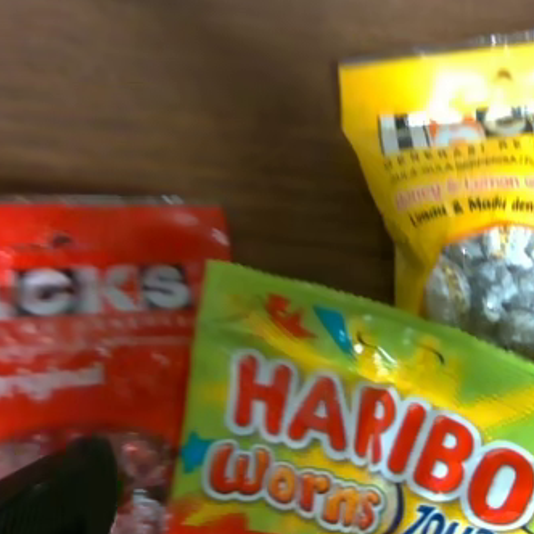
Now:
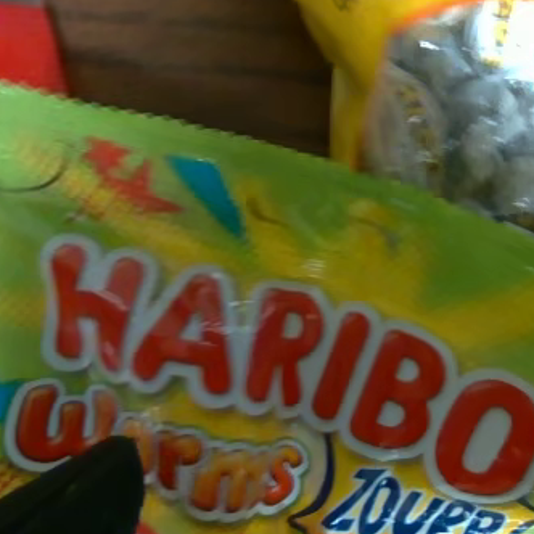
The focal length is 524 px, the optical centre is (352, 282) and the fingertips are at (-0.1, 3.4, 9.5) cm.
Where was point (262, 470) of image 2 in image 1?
[359, 504]
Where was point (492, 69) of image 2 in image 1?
[498, 259]
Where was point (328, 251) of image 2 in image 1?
[401, 365]
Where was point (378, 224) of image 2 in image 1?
[436, 350]
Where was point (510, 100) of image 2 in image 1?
[508, 275]
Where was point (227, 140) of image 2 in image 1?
[350, 298]
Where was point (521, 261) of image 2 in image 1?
[520, 373]
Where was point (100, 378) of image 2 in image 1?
[261, 440]
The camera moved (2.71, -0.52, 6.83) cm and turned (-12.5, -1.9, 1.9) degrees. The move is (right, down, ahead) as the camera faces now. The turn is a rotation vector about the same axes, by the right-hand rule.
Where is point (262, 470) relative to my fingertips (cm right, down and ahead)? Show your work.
In image 1: (359, 504)
Lens distortion: small
Without the rotation = (359, 504) rotated by (12.5, 1.9, -1.9) degrees = (381, 378)
Shift in x = 381 - 262 = 119 px
Pixels from centre = 381 - 352 = 29 px
Depth = (focal length * move right - pixels from centre * move ahead) / shift = (524 * 2.71 - 29 * 6.83) / 119 = (1420.04 - 198.07) / 119 = 1221.97 / 119 = 10.3 cm
Right of the camera = (x - centre x) * depth / focal length = (262 - 352) * 10.3 / 524 = -1.8 cm
Down from the camera = (y - centre y) * depth / focal length = (470 - 282) * 10.3 / 524 = 3.7 cm
Offset = (right, down, depth) - fingertips = (-1.8, 3.7, 10.3) - (-0.1, 3.4, 9.5) = (-1.7, 0.3, 0.8) cm
Would the fingertips close on that exact spot? maybe
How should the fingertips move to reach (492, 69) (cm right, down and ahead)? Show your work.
In image 1: (498, 259)
Lens distortion: small
Without the rotation = (498, 259) rotated by (12.5, 1.9, -1.9) degrees = (520, 135)
Shift in y = 135 - 69 = 66 px
Pixels from centre = 135 - 282 = -147 px
Depth = (focal length * move down - pixels from centre * move ahead) / shift = (524 * (-0.52) - (-147) * 6.83) / 66 = (-272.48 - (-1004.01)) / 66 = 731.53 / 66 = 11.1 cm
Right of the camera = (x - centre x) * depth / focal length = (492 - 352) * 11.1 / 524 = 3.0 cm
Down from the camera = (y - centre y) * depth / focal length = (69 - 282) * 11.1 / 524 = -4.5 cm
Offset = (right, down, depth) - fingertips = (3.0, -4.5, 11.1) - (-0.1, 3.4, 9.5) = (3.1, -7.9, 1.6) cm
Would the fingertips close on that exact spot? no
